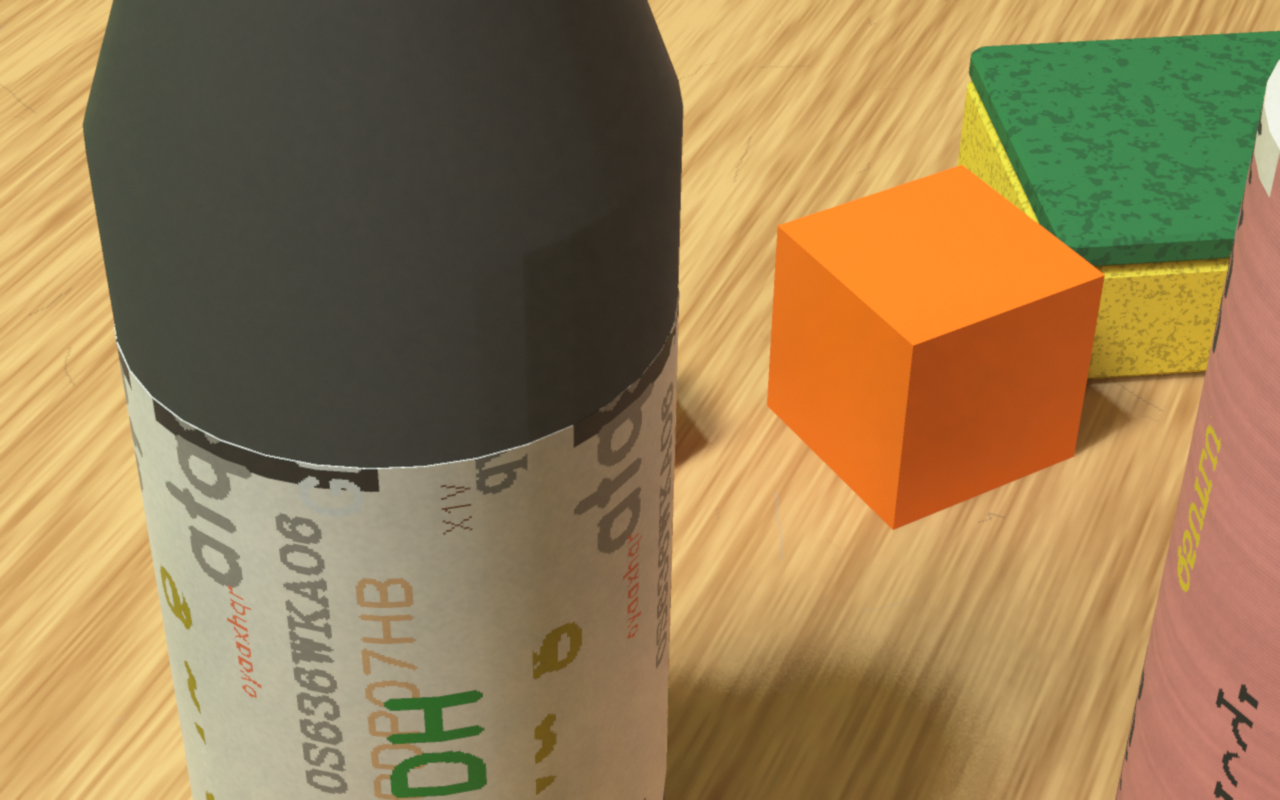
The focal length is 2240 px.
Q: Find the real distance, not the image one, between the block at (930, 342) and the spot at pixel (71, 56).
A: Somewhere around 23.9 cm.
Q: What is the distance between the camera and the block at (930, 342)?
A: I'd estimate 36.0 cm.
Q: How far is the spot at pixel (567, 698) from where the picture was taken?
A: Maybe 24.5 cm.
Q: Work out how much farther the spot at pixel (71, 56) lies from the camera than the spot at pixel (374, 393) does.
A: Something like 29.6 cm.
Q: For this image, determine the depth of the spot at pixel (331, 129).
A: Close to 19.8 cm.
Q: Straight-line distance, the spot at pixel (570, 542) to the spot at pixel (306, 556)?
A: That's roughly 2.7 cm.
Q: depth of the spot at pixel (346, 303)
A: Roughly 20.4 cm.
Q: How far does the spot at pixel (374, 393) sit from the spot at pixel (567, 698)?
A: My estimate is 5.1 cm.
